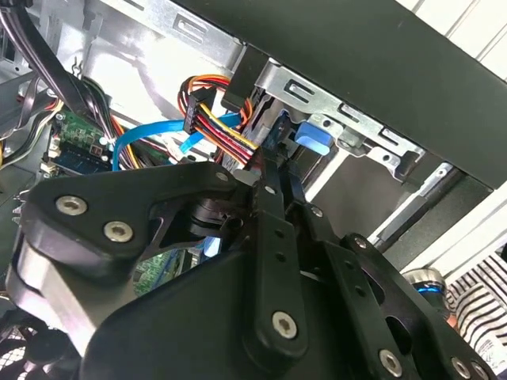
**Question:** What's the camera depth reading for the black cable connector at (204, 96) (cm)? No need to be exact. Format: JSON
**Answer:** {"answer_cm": 15}

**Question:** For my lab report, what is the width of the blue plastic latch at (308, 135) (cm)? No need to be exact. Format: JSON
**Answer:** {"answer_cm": 1}

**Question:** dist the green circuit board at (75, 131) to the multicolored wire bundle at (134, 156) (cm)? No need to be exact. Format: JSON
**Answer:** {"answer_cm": 9}

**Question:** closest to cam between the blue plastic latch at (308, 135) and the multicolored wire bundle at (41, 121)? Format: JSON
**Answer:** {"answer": "blue plastic latch"}

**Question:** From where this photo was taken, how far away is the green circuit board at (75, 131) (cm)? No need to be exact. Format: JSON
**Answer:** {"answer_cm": 30}

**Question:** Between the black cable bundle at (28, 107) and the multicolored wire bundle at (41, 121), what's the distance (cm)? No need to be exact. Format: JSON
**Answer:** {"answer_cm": 8}

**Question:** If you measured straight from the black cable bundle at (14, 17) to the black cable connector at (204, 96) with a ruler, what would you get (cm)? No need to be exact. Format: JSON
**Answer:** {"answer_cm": 9}

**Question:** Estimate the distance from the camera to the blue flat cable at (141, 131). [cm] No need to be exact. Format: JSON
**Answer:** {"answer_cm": 17}

